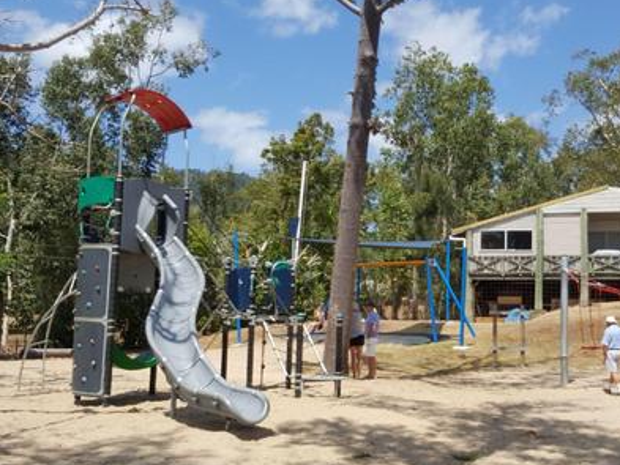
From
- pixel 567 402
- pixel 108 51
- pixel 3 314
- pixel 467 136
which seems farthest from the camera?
pixel 467 136

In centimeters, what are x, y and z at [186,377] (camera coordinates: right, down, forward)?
(-132, 157, 821)

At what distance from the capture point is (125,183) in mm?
10419

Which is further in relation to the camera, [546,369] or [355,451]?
[546,369]

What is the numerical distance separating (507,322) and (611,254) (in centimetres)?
743

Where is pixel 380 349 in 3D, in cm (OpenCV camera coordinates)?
(178, 293, 1853)

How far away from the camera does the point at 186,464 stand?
644 centimetres

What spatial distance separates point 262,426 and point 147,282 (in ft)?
11.5

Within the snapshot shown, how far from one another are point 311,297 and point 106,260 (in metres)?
18.5

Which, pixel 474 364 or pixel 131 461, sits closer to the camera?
pixel 131 461

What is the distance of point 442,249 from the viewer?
125ft

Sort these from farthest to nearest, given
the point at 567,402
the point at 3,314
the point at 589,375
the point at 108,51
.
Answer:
the point at 108,51 > the point at 3,314 > the point at 589,375 > the point at 567,402

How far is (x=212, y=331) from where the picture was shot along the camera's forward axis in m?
26.1

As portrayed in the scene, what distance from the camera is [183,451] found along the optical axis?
6.89 meters

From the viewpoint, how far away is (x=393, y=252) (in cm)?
3719

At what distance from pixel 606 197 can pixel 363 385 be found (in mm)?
22242

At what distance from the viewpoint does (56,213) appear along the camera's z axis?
24272 mm

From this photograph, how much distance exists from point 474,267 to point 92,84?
54.8 feet

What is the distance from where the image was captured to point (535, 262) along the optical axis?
1217 inches

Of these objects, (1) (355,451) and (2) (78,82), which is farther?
(2) (78,82)

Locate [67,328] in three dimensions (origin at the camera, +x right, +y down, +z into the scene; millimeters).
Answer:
(-7480, 2998, 23924)

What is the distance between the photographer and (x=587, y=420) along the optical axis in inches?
354

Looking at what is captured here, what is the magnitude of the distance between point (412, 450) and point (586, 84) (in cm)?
3786
